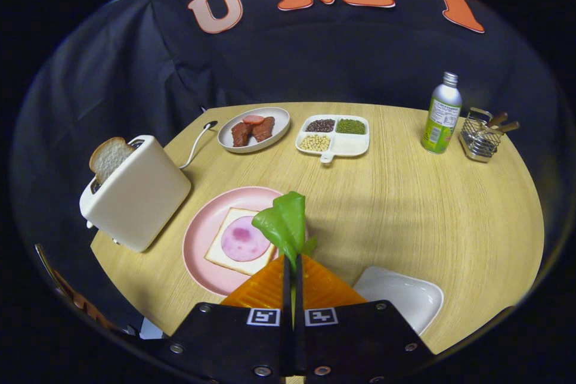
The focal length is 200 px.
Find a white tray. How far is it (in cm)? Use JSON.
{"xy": [348, 146], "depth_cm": 40.1}
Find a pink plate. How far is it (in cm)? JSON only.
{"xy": [220, 280], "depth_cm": 23.7}
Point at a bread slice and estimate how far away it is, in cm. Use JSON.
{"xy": [215, 254], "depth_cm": 25.3}
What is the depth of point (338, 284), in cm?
9.5
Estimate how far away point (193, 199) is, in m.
0.40
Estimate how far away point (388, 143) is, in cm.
40.2
